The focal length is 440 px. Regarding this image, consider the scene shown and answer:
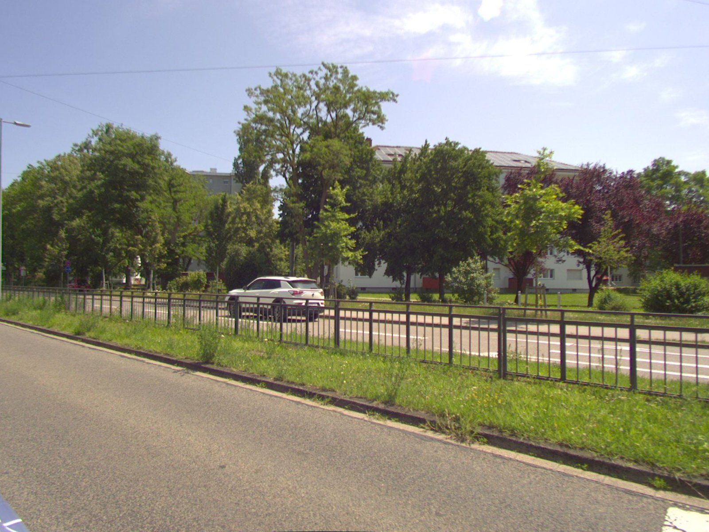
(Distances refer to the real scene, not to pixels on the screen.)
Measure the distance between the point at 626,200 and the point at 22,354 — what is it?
111 ft

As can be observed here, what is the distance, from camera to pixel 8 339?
34.6ft

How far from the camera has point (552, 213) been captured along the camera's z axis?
15295mm

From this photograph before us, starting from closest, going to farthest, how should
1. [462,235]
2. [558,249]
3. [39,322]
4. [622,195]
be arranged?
[39,322] → [558,249] → [462,235] → [622,195]

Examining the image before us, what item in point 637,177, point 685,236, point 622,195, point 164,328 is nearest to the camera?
point 164,328

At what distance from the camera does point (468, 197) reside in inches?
1023

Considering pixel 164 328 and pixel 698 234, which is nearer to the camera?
pixel 164 328

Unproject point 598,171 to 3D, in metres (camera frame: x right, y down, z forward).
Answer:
(16.72, -6.30, 31.47)

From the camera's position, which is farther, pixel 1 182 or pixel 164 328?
pixel 1 182

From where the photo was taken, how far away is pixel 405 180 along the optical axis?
29.6 metres

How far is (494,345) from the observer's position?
409 inches

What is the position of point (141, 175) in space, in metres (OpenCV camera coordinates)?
(-20.37, -8.38, 41.02)

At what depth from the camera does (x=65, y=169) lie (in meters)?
53.7

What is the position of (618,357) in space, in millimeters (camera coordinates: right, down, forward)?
(5039, 1699, 8807)

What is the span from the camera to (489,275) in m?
23.6

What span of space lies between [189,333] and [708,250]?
30.1 meters

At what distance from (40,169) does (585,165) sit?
213 ft

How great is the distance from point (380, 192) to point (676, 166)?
1937 inches

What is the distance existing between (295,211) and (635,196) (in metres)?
23.0

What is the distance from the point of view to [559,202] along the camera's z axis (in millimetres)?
15217

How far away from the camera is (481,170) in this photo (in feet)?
88.8

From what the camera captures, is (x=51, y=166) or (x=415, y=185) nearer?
(x=415, y=185)

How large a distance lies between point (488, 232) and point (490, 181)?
11.4ft
